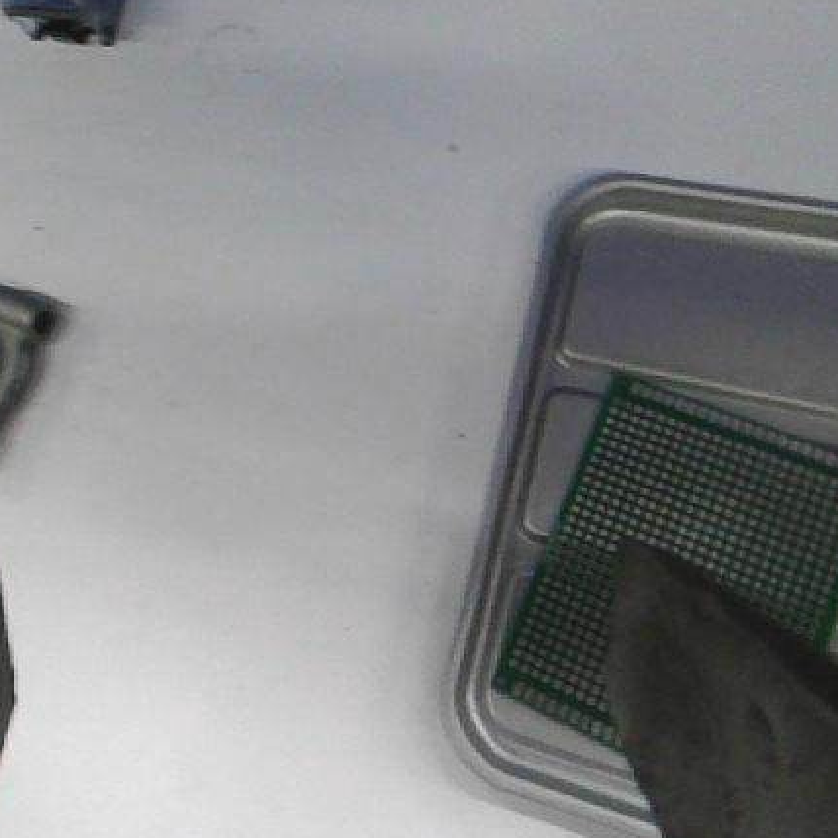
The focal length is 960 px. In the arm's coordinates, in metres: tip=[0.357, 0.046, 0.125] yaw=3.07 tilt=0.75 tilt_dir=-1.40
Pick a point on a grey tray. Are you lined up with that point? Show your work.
Grey tray: at (768, 306)
Going straight down, the gripper lands at: (427, 682)
Offset right in the picture ≈ 0.088 m
Offset up in the picture ≈ 0.084 m
Picture right, in the arm's axes = (cos(yaw), sin(yaw)) = (cos(3.07), sin(3.07)) = (-0.997, 0.072)
Picture up, in the arm's axes = (-sin(yaw), cos(yaw)) = (-0.072, -0.997)
Move = offset right * picture right + offset up * picture up = 0.088 * (-0.997, 0.072) + 0.084 * (-0.072, -0.997) = (-0.094, -0.077) m
Target = tip + move = (0.357, 0.046) + (-0.094, -0.077) = (0.263, -0.031) m
Length of the move = sqrt((-0.094)^2 + (-0.077)^2) = 0.122 m
Lined up (within 0.02 m)? 0.122 >= 0.02, so no
